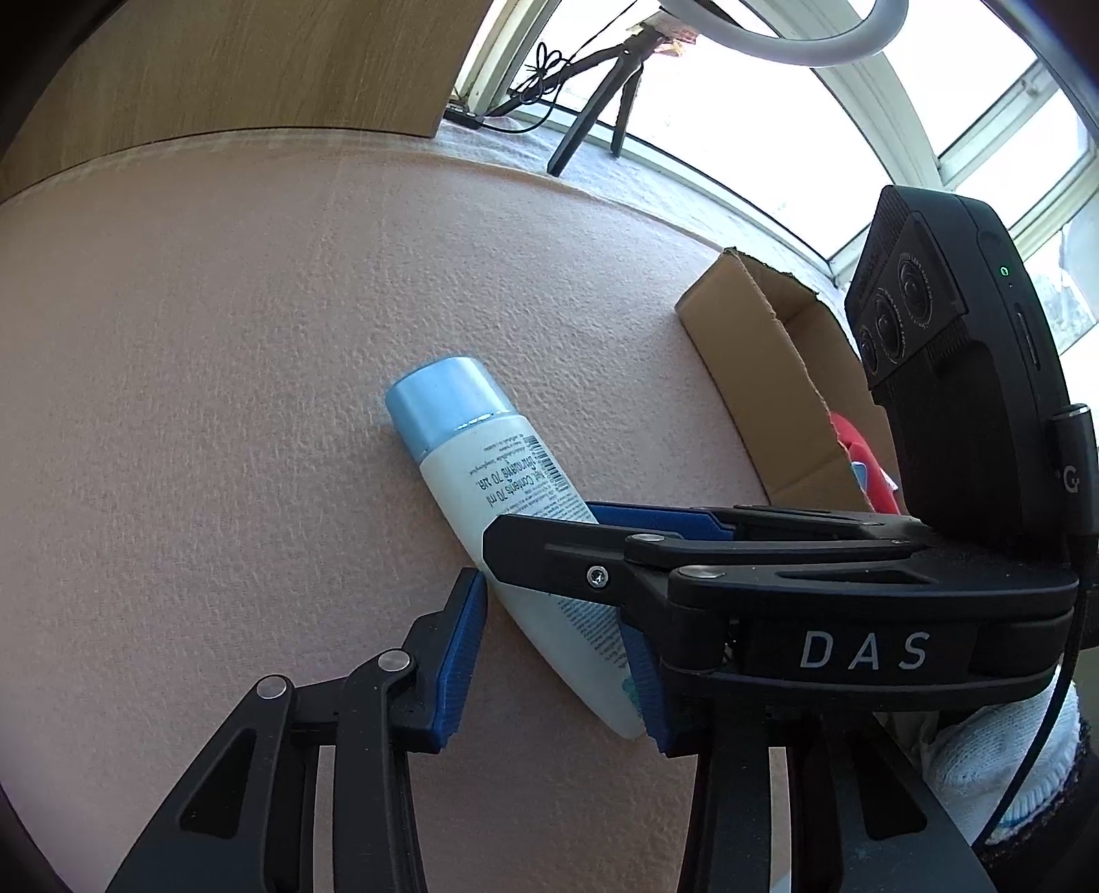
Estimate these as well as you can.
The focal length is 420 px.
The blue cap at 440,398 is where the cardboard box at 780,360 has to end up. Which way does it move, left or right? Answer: Left.
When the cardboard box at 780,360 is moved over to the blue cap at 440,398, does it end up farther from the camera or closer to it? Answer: Closer.
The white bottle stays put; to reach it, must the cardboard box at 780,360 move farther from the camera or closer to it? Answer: Closer.
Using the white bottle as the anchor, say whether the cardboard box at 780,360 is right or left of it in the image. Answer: Right.
